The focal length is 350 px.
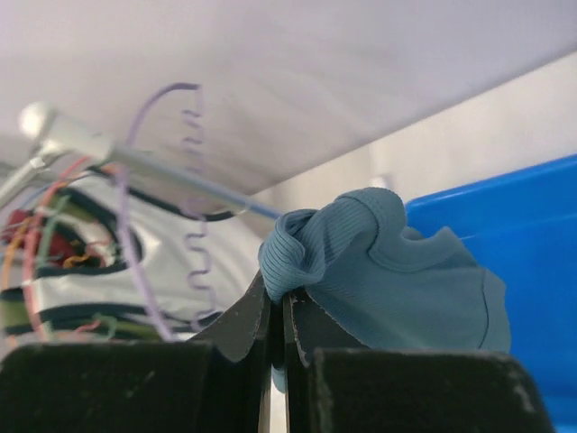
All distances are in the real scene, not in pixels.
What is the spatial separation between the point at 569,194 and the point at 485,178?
0.139 metres

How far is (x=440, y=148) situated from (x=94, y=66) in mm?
641

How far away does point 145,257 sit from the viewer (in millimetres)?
569

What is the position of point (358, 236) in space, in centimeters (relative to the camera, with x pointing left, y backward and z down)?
(-2.7, -13.6, 0.7)

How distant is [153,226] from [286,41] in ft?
1.238

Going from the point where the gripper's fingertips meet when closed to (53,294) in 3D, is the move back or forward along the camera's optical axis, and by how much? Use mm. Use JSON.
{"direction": "forward", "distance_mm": 306}

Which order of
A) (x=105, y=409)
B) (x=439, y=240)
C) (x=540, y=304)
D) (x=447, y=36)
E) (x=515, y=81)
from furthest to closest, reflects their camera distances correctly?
(x=515, y=81)
(x=447, y=36)
(x=540, y=304)
(x=439, y=240)
(x=105, y=409)

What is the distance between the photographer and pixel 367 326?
139 mm

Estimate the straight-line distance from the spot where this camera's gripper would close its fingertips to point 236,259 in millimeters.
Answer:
583

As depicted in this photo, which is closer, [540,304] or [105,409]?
[105,409]

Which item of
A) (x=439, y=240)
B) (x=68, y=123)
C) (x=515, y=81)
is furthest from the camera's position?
(x=515, y=81)

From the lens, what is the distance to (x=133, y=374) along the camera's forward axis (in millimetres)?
32

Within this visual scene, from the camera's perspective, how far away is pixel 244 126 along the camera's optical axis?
0.759 metres

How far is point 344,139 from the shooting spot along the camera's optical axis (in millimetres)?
803

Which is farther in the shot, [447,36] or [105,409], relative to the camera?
[447,36]

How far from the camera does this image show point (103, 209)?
56.0 centimetres

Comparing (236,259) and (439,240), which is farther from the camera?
(236,259)

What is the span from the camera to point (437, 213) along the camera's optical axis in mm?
549

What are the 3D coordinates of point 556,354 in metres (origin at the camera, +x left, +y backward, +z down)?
(-0.359, -0.467, 0.181)

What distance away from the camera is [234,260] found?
2.352ft

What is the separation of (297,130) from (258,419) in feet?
2.450

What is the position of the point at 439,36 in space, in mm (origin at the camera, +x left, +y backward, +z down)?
(-244, -564, -295)

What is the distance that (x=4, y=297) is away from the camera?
1.919 feet

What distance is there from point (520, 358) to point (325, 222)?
519 mm

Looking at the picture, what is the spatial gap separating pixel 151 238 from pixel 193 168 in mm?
361

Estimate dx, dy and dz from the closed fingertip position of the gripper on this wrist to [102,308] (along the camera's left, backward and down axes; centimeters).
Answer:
(26.1, -34.9, 10.7)

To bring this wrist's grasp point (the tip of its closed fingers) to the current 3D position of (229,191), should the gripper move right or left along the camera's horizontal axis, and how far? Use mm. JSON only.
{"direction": "left", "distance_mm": 63}
